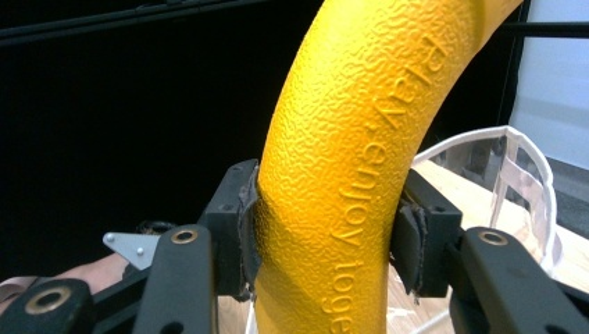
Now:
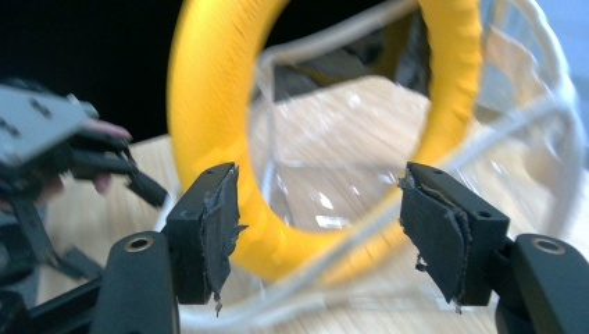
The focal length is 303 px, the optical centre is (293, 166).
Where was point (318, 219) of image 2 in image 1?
hidden
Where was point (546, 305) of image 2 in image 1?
on the gripper
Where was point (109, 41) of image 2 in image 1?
[184, 128]
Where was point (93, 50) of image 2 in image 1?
[172, 137]
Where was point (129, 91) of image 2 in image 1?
[199, 166]
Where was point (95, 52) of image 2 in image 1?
[173, 138]
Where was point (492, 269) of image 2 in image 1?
on the gripper
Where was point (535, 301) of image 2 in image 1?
on the gripper
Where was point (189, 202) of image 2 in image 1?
on the gripper
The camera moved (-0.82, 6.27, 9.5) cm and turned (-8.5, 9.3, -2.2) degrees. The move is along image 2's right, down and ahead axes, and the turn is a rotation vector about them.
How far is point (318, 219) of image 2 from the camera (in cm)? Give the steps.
In image 1: hidden, so can't triangulate
Depth ≈ 33.3 cm
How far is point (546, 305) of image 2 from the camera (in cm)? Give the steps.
In image 1: it moves with the camera, so can't triangulate
Depth ≈ 5.1 cm
